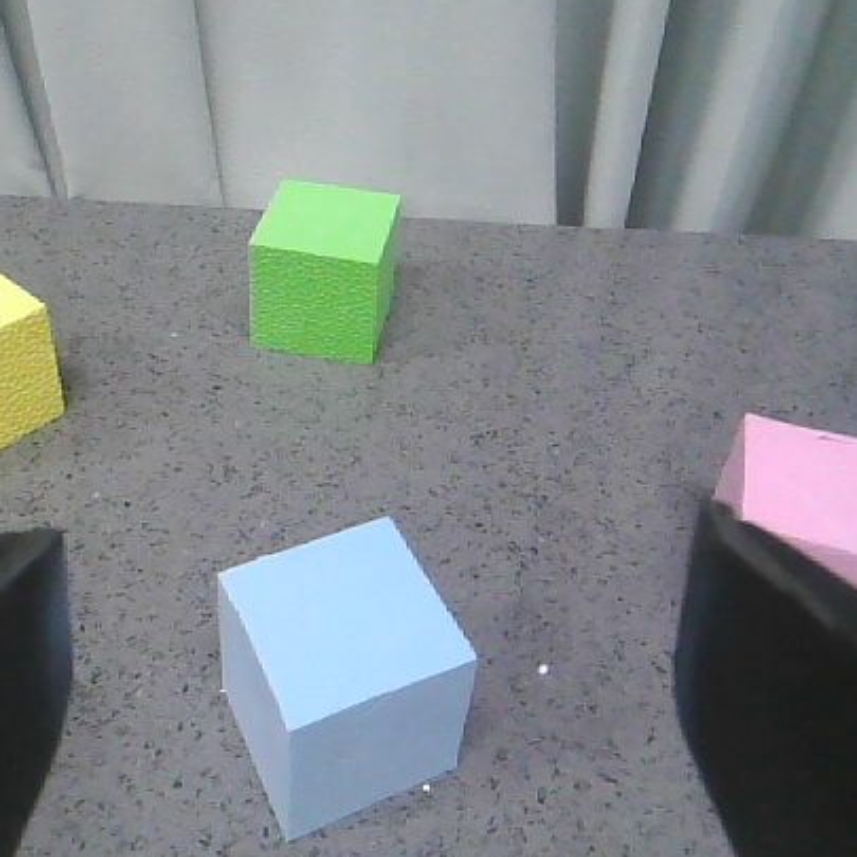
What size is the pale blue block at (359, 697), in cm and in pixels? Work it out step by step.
True size ≈ 8.2 cm
Endpoints: (298, 548), (398, 790)
Size in pixels = √((398 - 298)² + (790 - 548)²) = 262 px
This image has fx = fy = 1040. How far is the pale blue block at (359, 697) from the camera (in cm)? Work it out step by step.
Depth = focal length · true size / size in pixels = 1040 · 8.2 / 262 = 32.5 cm
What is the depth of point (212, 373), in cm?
48.7
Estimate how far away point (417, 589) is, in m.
0.320
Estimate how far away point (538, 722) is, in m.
0.355
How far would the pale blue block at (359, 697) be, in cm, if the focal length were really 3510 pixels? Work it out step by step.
Depth = focal length · true size / size in pixels = 3510 · 8.2 / 262 = 109.9 cm
